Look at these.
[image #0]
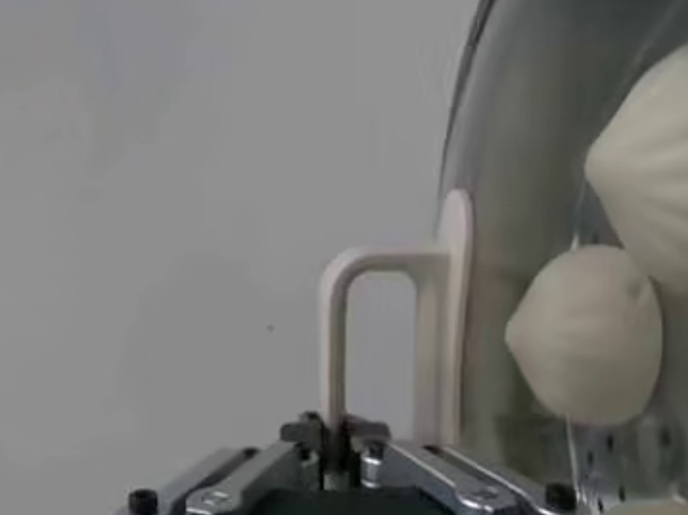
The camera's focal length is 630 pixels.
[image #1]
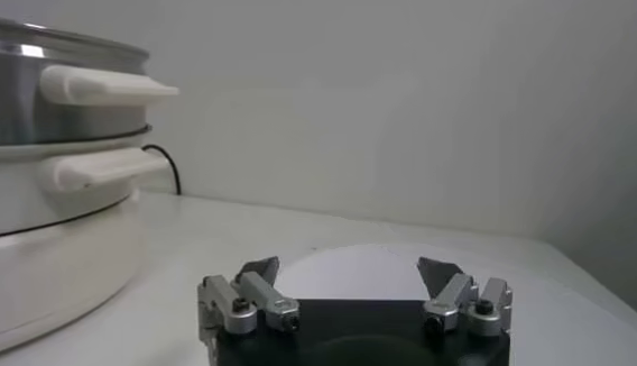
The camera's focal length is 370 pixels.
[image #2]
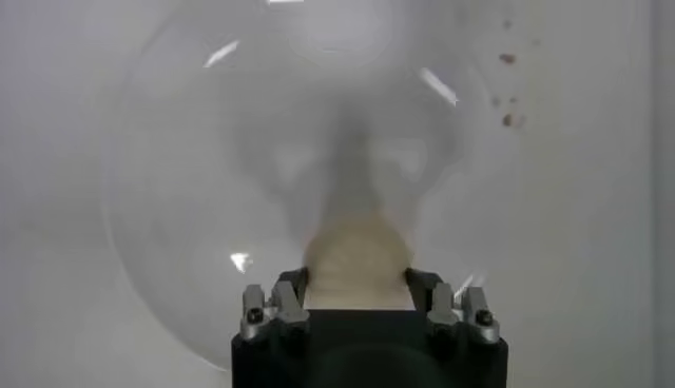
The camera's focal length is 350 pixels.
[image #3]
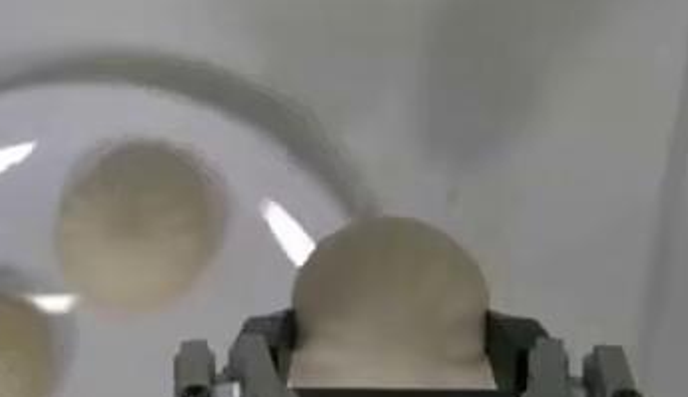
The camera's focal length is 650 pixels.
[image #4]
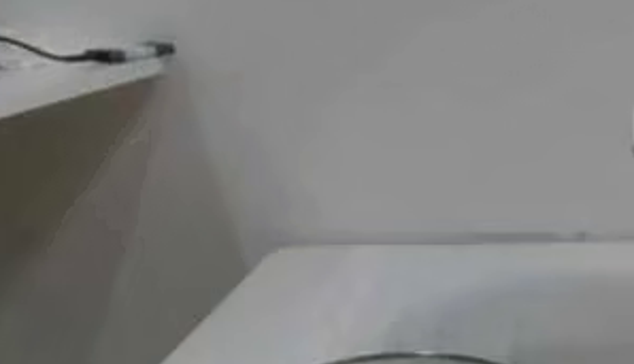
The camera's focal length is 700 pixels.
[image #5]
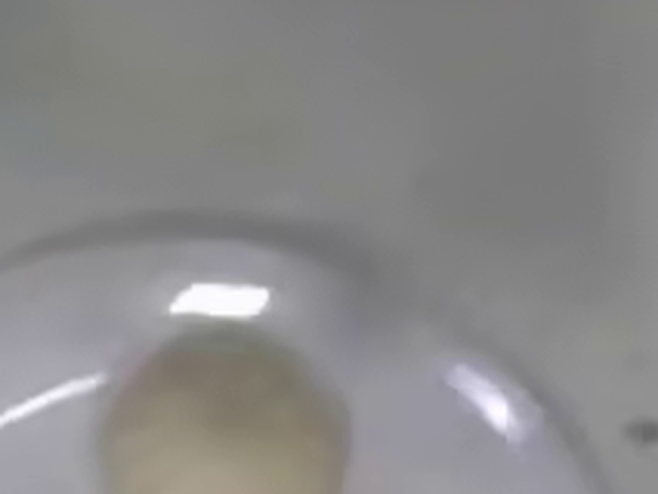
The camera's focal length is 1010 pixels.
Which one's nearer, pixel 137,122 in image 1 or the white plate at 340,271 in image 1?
pixel 137,122 in image 1

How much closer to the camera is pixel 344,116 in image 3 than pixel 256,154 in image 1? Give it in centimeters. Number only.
18.1

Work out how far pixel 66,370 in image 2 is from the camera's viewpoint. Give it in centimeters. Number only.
27.1

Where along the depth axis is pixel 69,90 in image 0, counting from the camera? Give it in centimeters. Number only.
49.1

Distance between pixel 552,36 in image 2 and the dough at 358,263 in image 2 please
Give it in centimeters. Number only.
26.9

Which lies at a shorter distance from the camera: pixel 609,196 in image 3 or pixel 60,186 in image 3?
pixel 60,186 in image 3

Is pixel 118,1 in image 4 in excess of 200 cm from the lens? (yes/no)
no

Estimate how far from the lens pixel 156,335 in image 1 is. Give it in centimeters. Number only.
29.4

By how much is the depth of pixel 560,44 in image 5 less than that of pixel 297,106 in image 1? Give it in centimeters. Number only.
18.5

